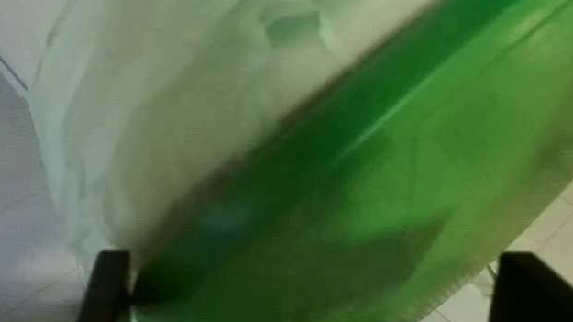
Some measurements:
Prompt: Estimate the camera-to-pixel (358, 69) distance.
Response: 5.2 inches

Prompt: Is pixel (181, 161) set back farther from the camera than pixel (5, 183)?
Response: no

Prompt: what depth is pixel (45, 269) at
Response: 18.4 inches

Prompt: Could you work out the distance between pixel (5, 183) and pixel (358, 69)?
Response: 12.4 inches

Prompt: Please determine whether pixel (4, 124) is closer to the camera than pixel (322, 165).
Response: no

